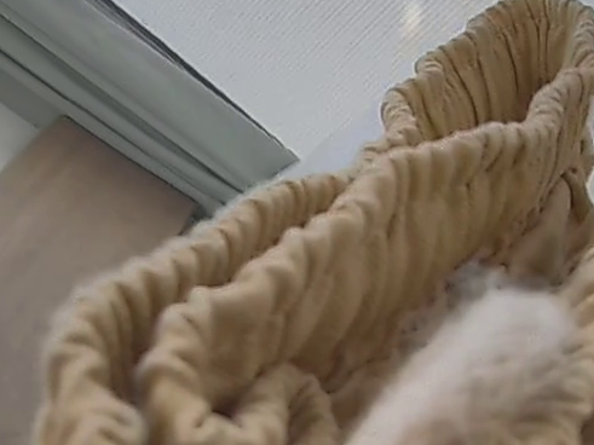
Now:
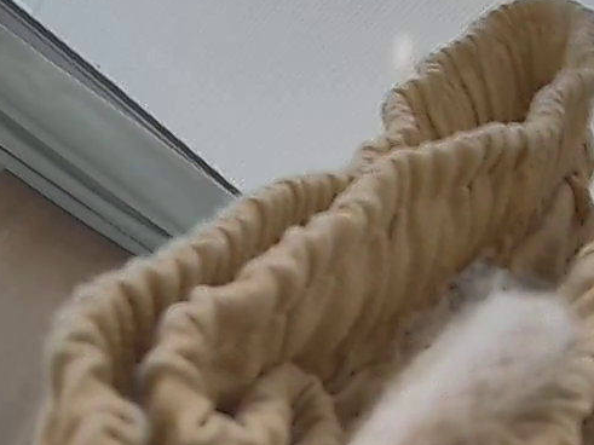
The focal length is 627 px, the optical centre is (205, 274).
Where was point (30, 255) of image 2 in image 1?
[92, 188]
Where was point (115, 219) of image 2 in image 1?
[169, 161]
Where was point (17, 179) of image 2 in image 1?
[76, 124]
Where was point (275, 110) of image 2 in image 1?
[304, 58]
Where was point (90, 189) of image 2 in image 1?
[142, 129]
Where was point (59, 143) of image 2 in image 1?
[116, 88]
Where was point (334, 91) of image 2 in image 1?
[356, 41]
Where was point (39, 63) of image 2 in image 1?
[98, 18]
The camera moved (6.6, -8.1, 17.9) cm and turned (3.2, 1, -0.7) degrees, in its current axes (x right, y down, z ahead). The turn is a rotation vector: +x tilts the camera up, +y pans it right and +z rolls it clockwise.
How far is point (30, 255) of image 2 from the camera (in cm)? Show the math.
Same point in image 1: (92, 188)
Lens distortion: small
Corrected for the turn = (92, 188) rotated by (-3.2, -1, 0.7) degrees = (82, 222)
Shift in x = 82 − 30 = 52 px
Pixels from centre = 82 − 205 = -123 px
Depth = (focal length × move right − pixels from centre × move ahead) ÷ shift = (627 × 6.6 − (-123) × 17.9) ÷ 52 = (4138.2 − (-2201.7)) ÷ 52 = 6339.9 ÷ 52 = 121.9 cm
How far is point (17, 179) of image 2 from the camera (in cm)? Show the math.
Same point in image 1: (76, 124)
Lens distortion: small
Corrected for the turn = (76, 124) rotated by (-3.2, -1, 0.7) degrees = (68, 158)
Shift in x = 68 − 17 = 51 px
Pixels from centre = 68 − 205 = -137 px
Depth = (focal length × move right − pixels from centre × move ahead) ÷ shift = (627 × 6.6 − (-137) × 17.9) ÷ 51 = (4138.2 − (-2452.3)) ÷ 51 = 6590.5 ÷ 51 = 129.2 cm
